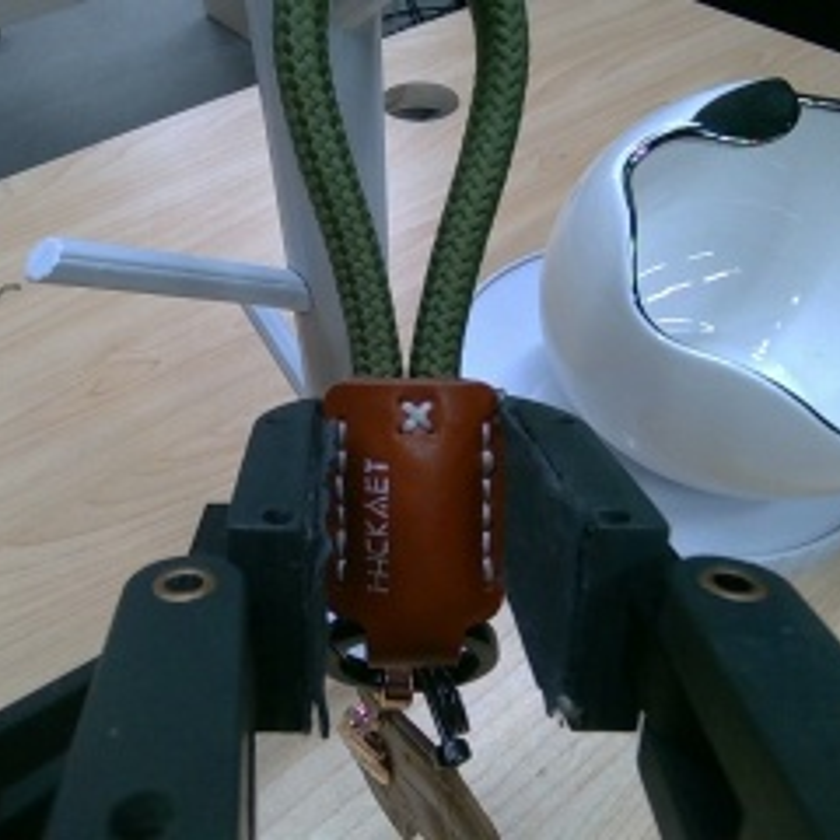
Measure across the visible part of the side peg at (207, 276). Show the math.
Physical size: about 4.8 cm
Opposite edges: (30, 258), (304, 287)
Apparent size = sqrt((304 - 30)^2 + (287 - 258)^2) = 276 px
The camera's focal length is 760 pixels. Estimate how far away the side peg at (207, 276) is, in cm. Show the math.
Distance = focal length * physical size / apparent size = 760 * 4.8 / 276 = 13.2 cm
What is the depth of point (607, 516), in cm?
7.7
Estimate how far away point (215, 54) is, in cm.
190.2
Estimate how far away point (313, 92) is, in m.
0.096
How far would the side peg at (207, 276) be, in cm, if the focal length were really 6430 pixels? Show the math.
Distance = focal length * physical size / apparent size = 6430 * 4.8 / 276 = 111.8 cm
